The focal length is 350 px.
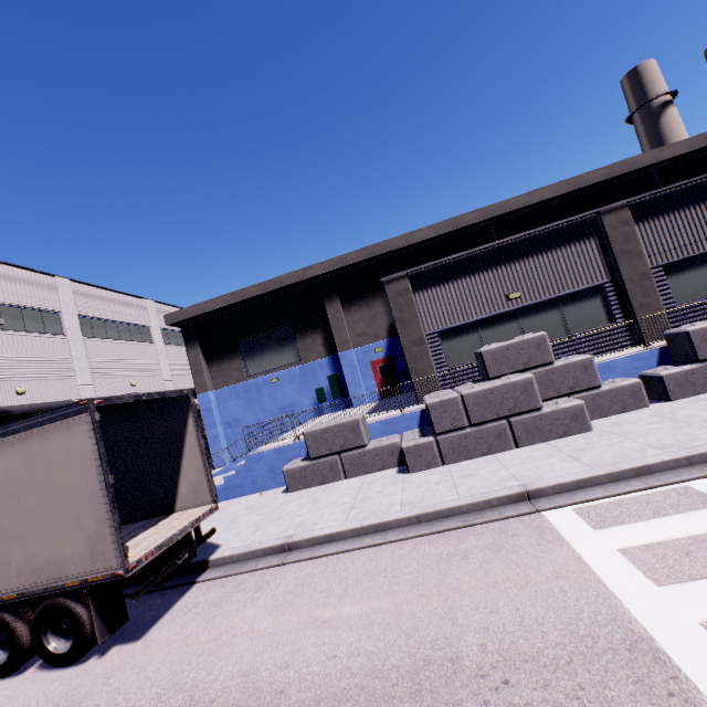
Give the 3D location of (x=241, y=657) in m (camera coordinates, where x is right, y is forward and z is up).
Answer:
(-1.51, 4.76, -4.10)

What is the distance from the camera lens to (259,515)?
1000cm

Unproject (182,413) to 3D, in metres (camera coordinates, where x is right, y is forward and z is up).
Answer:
(-4.05, 8.38, -1.43)

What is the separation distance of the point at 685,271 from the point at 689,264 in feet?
0.88

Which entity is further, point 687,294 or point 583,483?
point 687,294

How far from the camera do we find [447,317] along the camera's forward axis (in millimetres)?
13531

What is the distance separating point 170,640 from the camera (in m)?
5.62

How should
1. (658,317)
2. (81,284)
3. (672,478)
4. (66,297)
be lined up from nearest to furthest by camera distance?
(672,478), (658,317), (66,297), (81,284)

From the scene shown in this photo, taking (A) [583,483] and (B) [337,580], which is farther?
(A) [583,483]

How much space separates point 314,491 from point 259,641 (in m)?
5.92

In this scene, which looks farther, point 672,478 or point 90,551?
point 672,478

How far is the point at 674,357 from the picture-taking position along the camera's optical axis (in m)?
10.5

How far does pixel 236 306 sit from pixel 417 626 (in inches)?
874

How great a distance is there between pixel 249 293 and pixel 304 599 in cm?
1962

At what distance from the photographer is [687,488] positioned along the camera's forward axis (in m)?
5.80

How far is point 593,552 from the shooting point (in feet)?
16.0

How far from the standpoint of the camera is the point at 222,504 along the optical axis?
12.5 m

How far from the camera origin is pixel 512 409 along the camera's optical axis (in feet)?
31.3

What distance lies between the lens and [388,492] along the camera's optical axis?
8.91 metres

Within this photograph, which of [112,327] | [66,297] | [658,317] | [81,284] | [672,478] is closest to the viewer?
[672,478]

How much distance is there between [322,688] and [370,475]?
7.03m

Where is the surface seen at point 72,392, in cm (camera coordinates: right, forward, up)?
(-1775, 2231, -248)

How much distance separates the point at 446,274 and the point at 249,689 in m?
12.7
